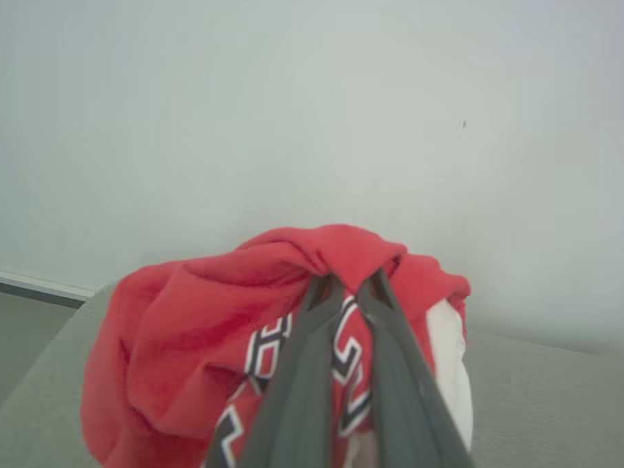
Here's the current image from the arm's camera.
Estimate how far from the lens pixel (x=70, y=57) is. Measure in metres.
0.413 m
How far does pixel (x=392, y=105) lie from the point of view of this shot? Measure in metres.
0.420 m
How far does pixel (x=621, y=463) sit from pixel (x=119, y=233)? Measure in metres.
0.771 m
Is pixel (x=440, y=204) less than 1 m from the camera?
yep
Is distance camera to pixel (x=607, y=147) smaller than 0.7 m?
yep
